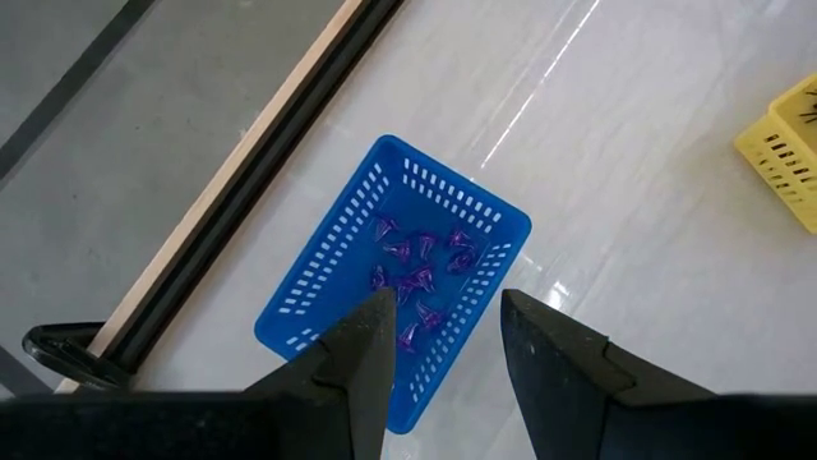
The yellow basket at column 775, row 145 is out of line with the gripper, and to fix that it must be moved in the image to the left.
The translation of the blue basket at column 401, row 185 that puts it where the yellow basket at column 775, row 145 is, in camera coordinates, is 0.25 m to the right, 0.02 m up and 0.04 m back.
